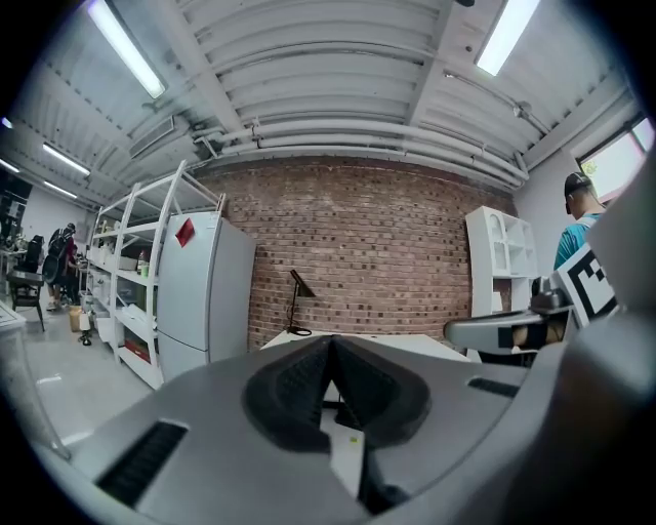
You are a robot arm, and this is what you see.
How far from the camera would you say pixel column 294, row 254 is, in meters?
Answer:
1.338 m
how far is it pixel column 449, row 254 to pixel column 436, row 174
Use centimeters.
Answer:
94.5 cm
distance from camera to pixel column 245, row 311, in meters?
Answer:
1.156 m
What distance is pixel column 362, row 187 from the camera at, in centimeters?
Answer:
141.2 cm
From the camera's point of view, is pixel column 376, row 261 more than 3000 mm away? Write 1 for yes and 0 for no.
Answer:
0
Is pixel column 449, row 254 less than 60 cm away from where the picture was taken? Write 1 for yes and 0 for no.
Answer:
0
